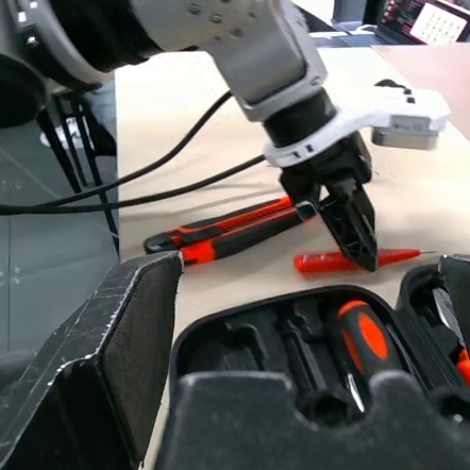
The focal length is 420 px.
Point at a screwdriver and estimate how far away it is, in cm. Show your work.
Location: (370, 348)
Opposite edges: (345, 347), (386, 331)
Size in the image = √((386 - 345)² + (347 - 331)²) = 44 px
Physical size ≈ 2.6 cm
Distance = focal length × physical size / size in the image = 420 × 2.6 / 44 = 24.8 cm
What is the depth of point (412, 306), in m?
0.269
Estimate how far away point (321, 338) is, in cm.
26.0
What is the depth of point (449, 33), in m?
0.936
